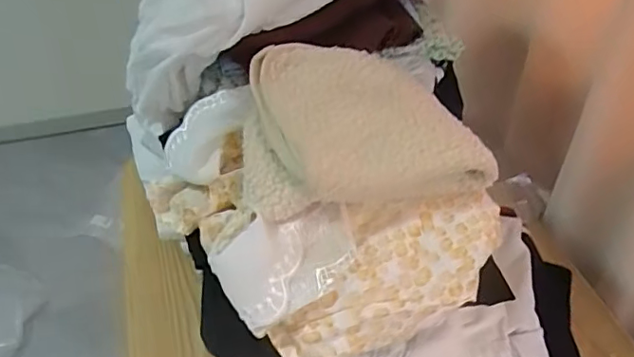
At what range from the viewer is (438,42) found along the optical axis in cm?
61.9

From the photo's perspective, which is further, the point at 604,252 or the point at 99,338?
the point at 99,338

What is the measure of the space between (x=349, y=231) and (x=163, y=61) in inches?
9.98

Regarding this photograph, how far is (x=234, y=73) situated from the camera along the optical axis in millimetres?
578

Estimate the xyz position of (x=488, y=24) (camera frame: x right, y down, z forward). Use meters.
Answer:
(0.283, -0.255, 0.901)

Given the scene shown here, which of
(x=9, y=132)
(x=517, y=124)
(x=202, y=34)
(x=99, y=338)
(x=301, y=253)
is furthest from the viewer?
(x=9, y=132)

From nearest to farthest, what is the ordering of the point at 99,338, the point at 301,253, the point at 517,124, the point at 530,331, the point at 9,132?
the point at 301,253, the point at 530,331, the point at 517,124, the point at 99,338, the point at 9,132

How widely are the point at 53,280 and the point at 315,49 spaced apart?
1305 millimetres

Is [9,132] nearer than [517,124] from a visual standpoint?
No

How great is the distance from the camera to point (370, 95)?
469 mm

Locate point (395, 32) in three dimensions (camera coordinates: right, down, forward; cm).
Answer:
(8.2, -15.3, 57.4)

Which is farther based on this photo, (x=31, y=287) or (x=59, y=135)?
(x=59, y=135)

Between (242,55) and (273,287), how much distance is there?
0.25 metres

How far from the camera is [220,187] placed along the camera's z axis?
49.7 centimetres

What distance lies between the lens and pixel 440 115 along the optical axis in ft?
1.51

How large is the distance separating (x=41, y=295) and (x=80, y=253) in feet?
0.54

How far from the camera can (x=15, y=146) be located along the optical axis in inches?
79.26

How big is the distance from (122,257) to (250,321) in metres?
1.29

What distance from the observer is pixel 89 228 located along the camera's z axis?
1.68 metres

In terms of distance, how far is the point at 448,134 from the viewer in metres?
0.44

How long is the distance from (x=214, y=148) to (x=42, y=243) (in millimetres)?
1350

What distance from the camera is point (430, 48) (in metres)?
0.61

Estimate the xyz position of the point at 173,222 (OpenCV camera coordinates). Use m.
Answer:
(-0.146, 0.045, 0.553)
